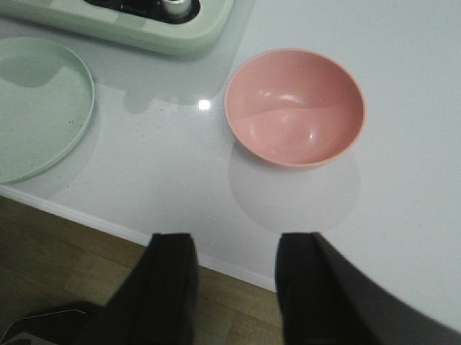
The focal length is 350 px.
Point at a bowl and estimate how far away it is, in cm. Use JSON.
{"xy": [295, 104], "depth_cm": 38.4}
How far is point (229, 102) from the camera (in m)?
0.36
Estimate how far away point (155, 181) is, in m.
0.37
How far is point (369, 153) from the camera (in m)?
0.38
